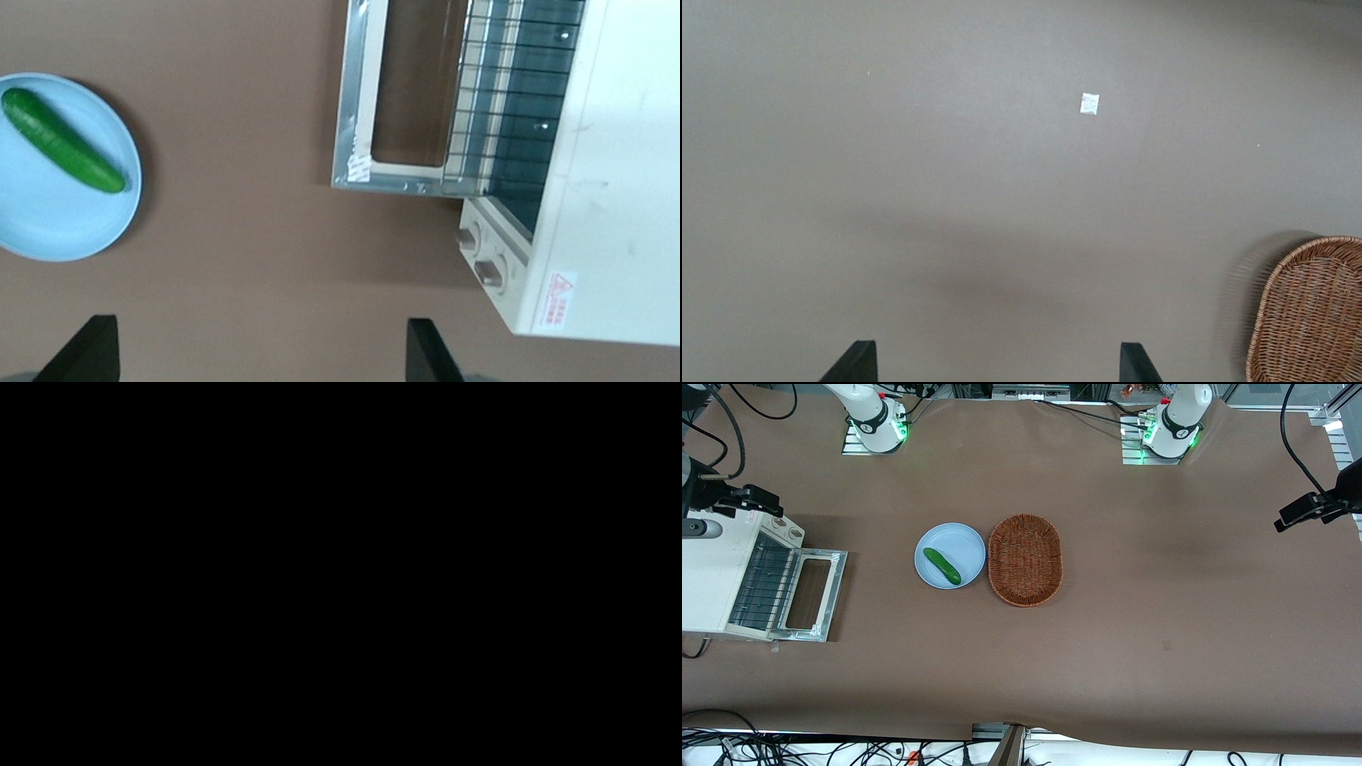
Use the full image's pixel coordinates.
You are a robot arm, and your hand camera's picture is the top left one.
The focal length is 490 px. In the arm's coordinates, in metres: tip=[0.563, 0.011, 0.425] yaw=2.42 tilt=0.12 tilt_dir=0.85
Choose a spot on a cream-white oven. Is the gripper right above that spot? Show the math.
Cream-white oven: at (634, 100)
Going straight down, the gripper lands at: (294, 104)
Gap right in the image ≈ 0.251 m
Gap up in the image ≈ 0.032 m
Image right, in the arm's axes = (cos(yaw), sin(yaw)) = (cos(2.42), sin(2.42)) = (-0.751, 0.661)
Image up, in the arm's axes = (-sin(yaw), cos(yaw)) = (-0.661, -0.751)
Move = gap right * image right + gap up * image up = 0.251 * (-0.751, 0.661) + 0.032 * (-0.661, -0.751) = (-0.210, 0.142) m
Target = tip + move = (0.563, 0.011) + (-0.210, 0.142) = (0.353, 0.153) m
Length of the move = sqrt((-0.210)^2 + 0.142^2) = 0.254 m
Lined up (within 0.02 m)? 0.254 >= 0.02, so no
